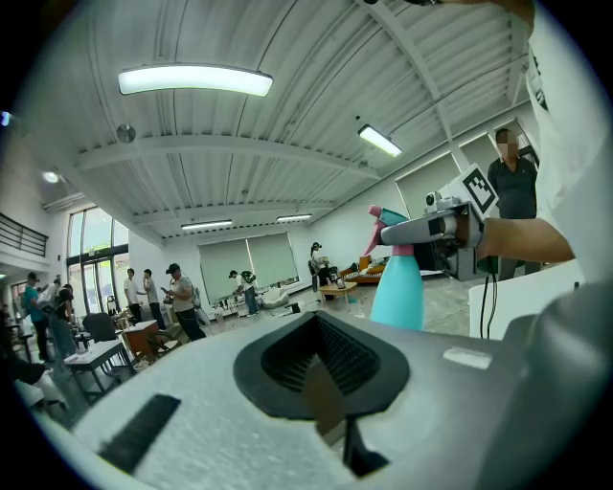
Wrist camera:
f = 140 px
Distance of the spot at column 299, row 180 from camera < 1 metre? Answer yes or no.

no

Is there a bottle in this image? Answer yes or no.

yes

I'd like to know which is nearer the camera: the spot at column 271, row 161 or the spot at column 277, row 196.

the spot at column 271, row 161

